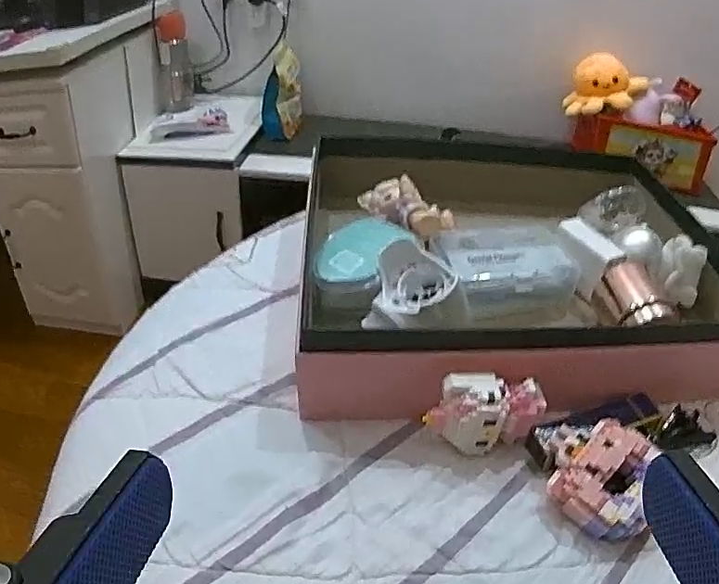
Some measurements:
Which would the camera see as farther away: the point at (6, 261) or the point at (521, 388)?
point at (6, 261)
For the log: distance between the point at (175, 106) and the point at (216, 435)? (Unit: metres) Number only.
1.30
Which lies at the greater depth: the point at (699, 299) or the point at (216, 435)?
point at (699, 299)
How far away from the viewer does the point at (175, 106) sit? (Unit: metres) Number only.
1.38
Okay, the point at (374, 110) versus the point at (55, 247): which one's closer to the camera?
point at (55, 247)
